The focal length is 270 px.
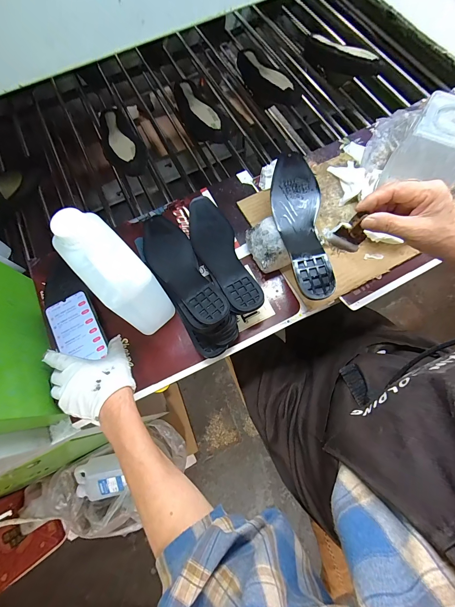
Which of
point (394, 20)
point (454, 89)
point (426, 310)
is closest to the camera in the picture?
point (454, 89)

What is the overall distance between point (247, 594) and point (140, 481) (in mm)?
162

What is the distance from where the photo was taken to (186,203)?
0.555 m

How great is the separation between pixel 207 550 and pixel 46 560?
1122mm

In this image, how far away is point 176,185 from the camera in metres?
1.355

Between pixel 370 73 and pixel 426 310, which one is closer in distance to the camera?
pixel 370 73

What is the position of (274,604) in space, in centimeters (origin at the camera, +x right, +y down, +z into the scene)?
(3.1, 19.9, 18.0)

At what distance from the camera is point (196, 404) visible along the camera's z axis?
3.768ft

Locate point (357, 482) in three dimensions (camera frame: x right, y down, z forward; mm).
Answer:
(100, 138, 210)

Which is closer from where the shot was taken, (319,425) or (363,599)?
(363,599)

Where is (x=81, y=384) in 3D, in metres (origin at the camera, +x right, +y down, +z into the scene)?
(-0.195, 0.109, 0.363)

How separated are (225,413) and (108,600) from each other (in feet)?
2.439

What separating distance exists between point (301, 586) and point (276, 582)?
0.058 metres

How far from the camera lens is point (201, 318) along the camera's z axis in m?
0.397

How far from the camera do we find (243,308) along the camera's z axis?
0.414 metres

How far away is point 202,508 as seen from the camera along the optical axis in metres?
0.303

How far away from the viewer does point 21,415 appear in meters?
0.340

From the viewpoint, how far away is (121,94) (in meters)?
1.076

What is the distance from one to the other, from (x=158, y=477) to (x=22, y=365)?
0.248 metres

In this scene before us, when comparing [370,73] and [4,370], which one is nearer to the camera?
[4,370]

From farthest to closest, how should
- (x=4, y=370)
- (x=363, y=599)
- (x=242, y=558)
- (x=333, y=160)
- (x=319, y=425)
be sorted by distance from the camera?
(x=333, y=160)
(x=319, y=425)
(x=4, y=370)
(x=242, y=558)
(x=363, y=599)

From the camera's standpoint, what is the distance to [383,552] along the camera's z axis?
15.4 cm

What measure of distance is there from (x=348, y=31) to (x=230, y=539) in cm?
122.5
